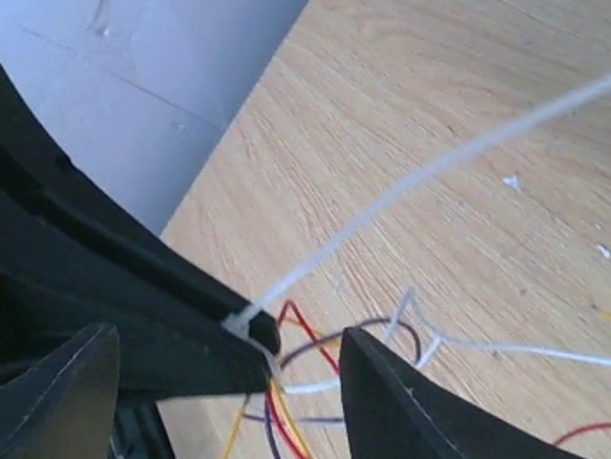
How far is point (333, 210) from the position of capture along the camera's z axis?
18.70 inches

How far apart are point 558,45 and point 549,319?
0.496 feet

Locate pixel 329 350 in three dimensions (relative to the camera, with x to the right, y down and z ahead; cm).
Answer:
(1.5, 7.6, 42.6)

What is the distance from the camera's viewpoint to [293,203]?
51.2 cm

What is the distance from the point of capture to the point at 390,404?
4.16 inches

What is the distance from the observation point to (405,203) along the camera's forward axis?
0.427m

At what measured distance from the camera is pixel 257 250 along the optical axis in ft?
1.728

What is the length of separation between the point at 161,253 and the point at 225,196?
15.55 inches

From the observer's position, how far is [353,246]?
1.471ft

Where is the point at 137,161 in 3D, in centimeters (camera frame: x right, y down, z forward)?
(-16.9, -6.8, 67.5)

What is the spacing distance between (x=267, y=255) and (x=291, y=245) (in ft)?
0.089

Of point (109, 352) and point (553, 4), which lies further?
point (553, 4)

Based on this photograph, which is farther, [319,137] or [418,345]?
[319,137]

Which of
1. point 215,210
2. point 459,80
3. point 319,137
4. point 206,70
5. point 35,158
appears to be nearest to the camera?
point 35,158

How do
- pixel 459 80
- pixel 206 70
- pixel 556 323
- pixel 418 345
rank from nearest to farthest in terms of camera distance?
pixel 556 323 → pixel 418 345 → pixel 459 80 → pixel 206 70

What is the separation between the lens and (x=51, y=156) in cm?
19.0

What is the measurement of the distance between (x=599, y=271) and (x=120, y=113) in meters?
0.463

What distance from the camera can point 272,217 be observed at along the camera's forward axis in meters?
0.526

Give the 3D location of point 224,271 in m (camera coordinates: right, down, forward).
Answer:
(-0.067, 0.034, 0.551)

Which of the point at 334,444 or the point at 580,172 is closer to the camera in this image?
the point at 580,172

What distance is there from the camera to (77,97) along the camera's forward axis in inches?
24.19

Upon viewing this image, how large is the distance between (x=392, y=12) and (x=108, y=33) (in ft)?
0.840

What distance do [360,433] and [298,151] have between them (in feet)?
1.353
